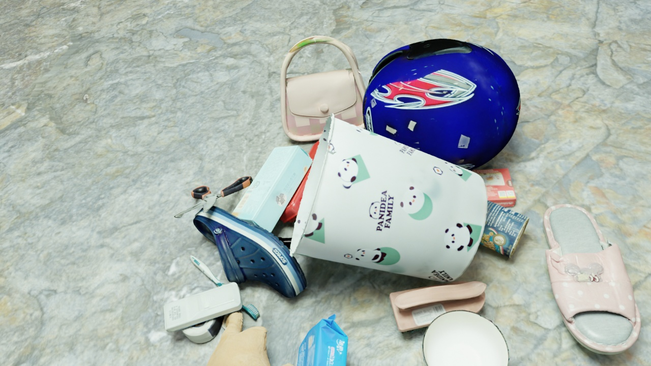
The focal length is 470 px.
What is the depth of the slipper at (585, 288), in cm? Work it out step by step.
Opposite edges: (563, 204), (614, 354)
Physical span parallel to the image plane ~ 24.4 cm
Apparent span = sqrt((614 - 563)**2 + (354 - 204)**2) = 158 px
Distance = focal length * physical span / apparent span = 470 * 24.4 / 158 = 72.6 cm
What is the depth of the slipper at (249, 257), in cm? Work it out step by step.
Opposite edges: (194, 224), (305, 279)
Physical span parallel to the image plane ~ 21.6 cm
Apparent span = sqrt((305 - 194)**2 + (279 - 224)**2) = 124 px
Distance = focal length * physical span / apparent span = 470 * 21.6 / 124 = 81.9 cm
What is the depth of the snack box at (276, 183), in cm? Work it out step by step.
Opposite edges: (296, 145), (251, 222)
Physical span parallel to the image plane ~ 16.7 cm
Apparent span = sqrt((296 - 251)**2 + (222 - 145)**2) = 89 px
Distance = focal length * physical span / apparent span = 470 * 16.7 / 89 = 88.2 cm
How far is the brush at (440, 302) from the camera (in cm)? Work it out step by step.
Opposite edges: (393, 312), (485, 295)
Physical span parallel to the image plane ~ 14.5 cm
Apparent span = sqrt((485 - 393)**2 + (312 - 295)**2) = 94 px
Distance = focal length * physical span / apparent span = 470 * 14.5 / 94 = 72.5 cm
